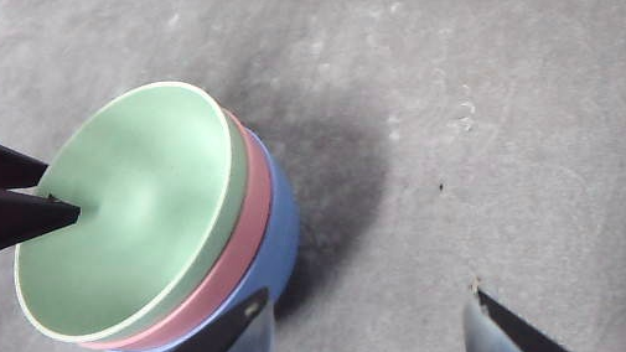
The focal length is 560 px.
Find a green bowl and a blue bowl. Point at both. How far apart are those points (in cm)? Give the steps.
Green bowl: pixel (154, 170), depth ≈ 35.5 cm
Blue bowl: pixel (269, 270), depth ≈ 29.4 cm
Offset in the image plane ≈ 10.0 cm
Depth offset = 35.5 - 29.4 = 6.1 cm
Straight-line distance = sqrt(offset in the image plane^2 + depth offset^2) = sqrt(10.0^2 + 6.1^2) = 11.7 cm
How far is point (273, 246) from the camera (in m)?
0.292
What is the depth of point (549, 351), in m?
0.097
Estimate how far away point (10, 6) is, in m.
0.721
